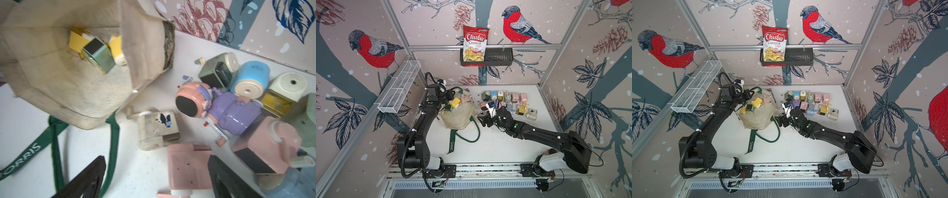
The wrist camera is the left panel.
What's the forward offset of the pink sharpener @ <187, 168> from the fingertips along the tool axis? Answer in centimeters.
About 5.0 cm

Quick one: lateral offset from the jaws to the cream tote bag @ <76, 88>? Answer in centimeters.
Left: 23.4 cm

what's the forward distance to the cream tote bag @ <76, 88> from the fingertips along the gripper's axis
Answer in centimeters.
About 23.3 cm

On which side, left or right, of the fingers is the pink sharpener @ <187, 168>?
Right

